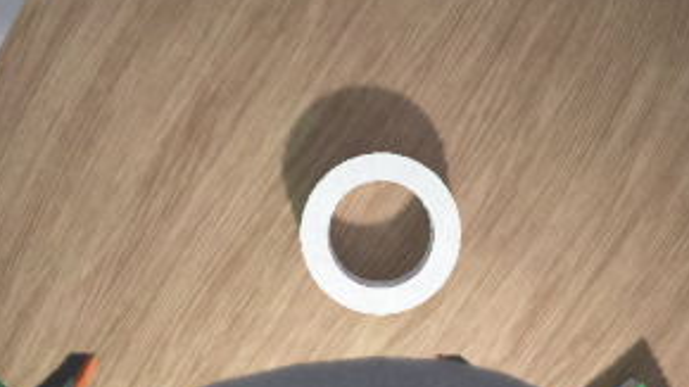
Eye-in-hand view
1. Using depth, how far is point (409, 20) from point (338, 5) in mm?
54 millimetres
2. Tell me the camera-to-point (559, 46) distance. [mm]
399 millimetres
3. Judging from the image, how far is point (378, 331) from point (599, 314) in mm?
180 millimetres
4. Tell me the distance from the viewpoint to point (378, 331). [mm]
415 millimetres
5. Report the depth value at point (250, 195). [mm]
413 millimetres
